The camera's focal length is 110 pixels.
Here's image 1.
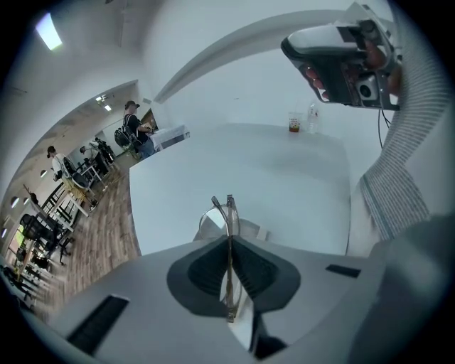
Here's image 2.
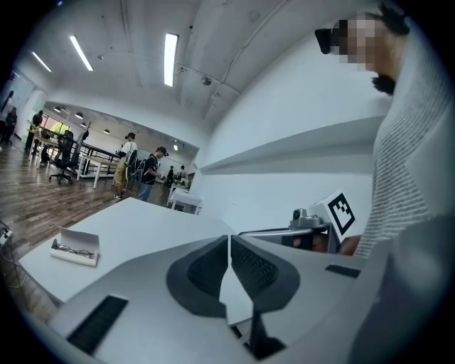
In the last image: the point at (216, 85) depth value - 187.7 cm
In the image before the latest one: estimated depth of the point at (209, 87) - 92.8 cm
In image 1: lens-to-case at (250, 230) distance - 17.8 cm
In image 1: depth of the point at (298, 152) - 37.8 cm
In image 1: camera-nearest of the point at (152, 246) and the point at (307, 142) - the point at (152, 246)
